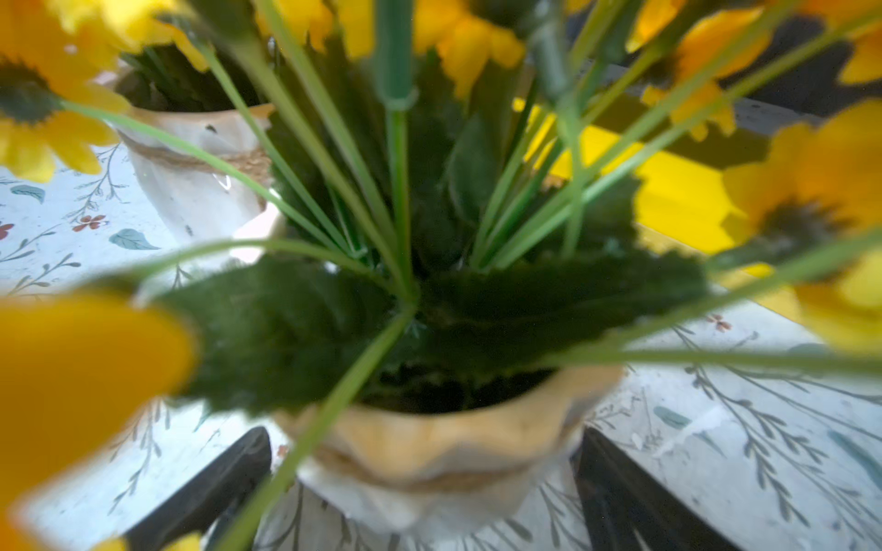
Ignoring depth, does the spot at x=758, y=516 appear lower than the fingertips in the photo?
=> yes
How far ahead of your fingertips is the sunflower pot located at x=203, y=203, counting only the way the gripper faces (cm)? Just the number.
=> 7.1
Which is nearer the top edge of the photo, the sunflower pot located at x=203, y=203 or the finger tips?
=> the sunflower pot located at x=203, y=203
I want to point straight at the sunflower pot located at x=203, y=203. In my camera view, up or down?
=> up
